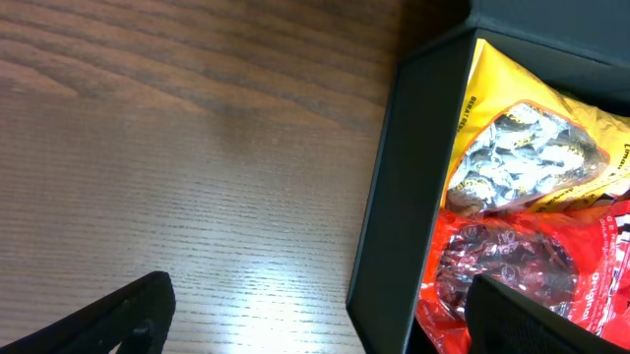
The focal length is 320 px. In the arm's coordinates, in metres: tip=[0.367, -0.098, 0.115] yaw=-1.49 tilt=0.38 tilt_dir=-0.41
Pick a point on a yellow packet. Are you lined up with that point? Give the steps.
Yellow packet: at (541, 147)
Spot straight below the gripper: (281, 204)
Error right in the picture ≈ 0.132 m
Error up in the picture ≈ 0.042 m
Picture right, in the arm's axes = (cos(yaw), sin(yaw)) = (cos(-1.49), sin(-1.49)) = (0.081, -0.997)
Picture up, in the arm's axes = (-sin(yaw), cos(yaw)) = (0.997, 0.081)
Move = error right * picture right + error up * picture up = 0.132 * (0.081, -0.997) + 0.042 * (0.997, 0.081) = (0.053, -0.128) m
Target = tip + move = (0.367, -0.098) + (0.053, -0.128) = (0.420, -0.226) m
Distance to move = sqrt(0.053^2 + (-0.128)^2) = 0.139 m
Lined up (within 0.02 m)? 0.139 >= 0.02, so no
